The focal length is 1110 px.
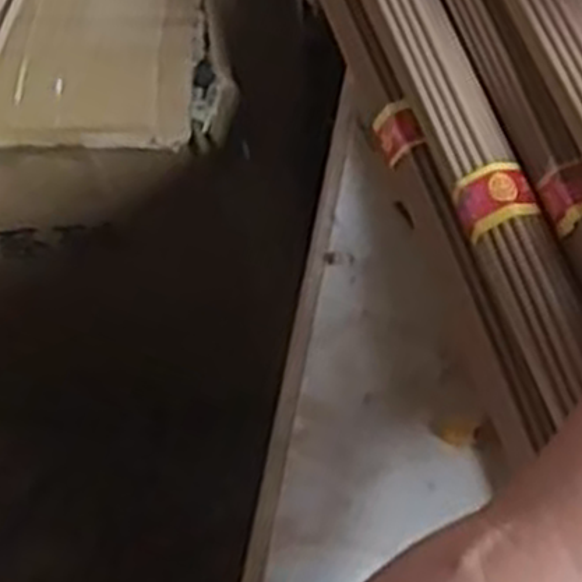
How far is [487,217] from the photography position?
0.37 meters

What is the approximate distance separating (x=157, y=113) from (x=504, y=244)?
7.49 inches

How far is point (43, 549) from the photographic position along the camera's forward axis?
845mm

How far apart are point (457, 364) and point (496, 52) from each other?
0.373ft

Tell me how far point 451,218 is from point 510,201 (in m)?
0.03

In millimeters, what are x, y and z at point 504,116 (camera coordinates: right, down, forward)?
(76, -62, 387)

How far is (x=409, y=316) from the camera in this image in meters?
0.41

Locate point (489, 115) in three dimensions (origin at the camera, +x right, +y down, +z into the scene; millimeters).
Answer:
(71, -63, 389)

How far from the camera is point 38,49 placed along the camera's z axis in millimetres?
503

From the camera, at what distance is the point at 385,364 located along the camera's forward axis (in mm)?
402

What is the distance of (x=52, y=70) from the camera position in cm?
50.3

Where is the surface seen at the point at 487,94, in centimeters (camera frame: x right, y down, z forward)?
(7.1, -7.1, 39.1)

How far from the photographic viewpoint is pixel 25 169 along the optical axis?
52.8 cm

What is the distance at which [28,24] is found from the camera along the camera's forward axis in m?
0.51

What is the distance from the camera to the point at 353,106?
436 millimetres
